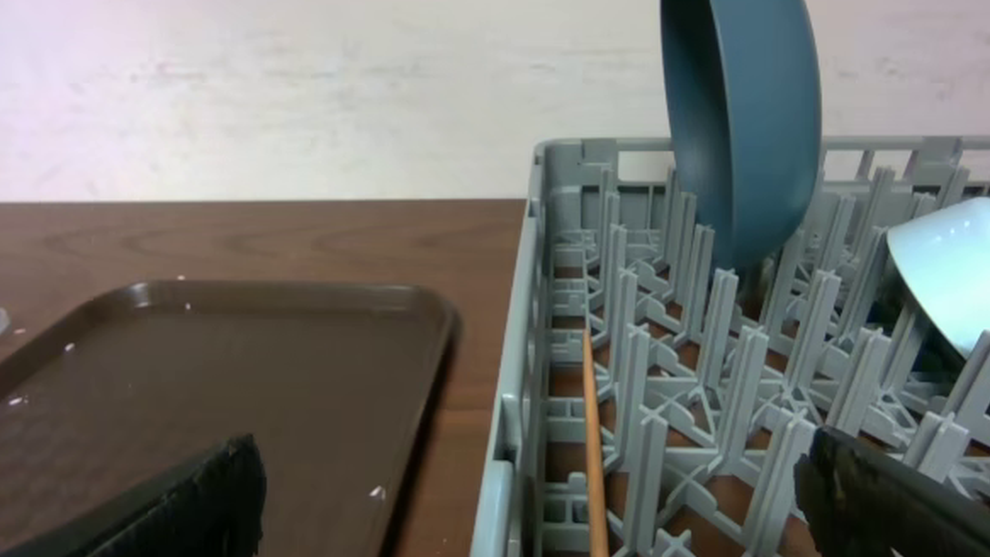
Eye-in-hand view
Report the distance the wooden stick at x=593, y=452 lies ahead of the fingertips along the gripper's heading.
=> Looks like 14.6 centimetres.
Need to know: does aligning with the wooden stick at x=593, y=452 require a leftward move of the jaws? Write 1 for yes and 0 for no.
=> 0
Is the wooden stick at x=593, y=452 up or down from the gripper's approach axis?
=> It's down.
